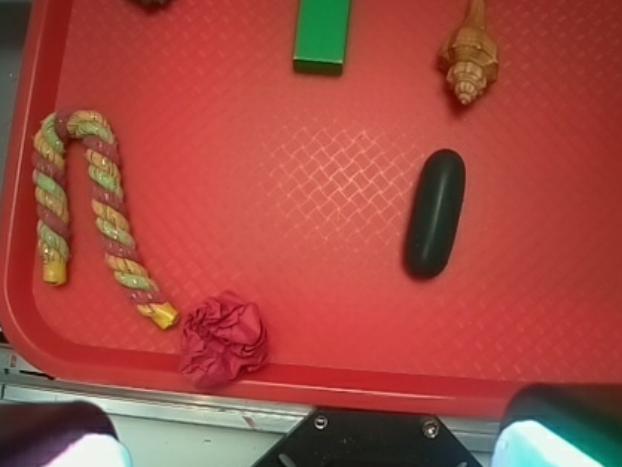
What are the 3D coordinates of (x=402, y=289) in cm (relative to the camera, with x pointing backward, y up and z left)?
(-28.6, -3.2, -5.3)

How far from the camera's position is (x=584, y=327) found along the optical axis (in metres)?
0.285

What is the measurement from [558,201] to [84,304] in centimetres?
28.9

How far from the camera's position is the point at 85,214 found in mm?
289

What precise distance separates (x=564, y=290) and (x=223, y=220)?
0.206 metres

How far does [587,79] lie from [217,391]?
29.2cm

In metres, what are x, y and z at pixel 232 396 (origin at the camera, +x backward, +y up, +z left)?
(-0.267, -0.090, 0.043)

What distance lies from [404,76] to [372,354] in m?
0.168

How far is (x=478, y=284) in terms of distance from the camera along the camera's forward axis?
0.943 feet

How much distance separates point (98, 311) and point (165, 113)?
0.125 metres

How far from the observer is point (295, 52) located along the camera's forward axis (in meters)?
0.292

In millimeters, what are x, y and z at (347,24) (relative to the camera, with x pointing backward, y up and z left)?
(-301, 127, -22)

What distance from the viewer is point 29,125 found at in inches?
11.20

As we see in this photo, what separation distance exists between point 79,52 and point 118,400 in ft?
0.708

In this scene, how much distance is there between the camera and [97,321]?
0.281m

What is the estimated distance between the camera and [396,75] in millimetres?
303

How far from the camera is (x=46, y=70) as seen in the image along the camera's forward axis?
0.294 meters

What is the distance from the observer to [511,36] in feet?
1.010
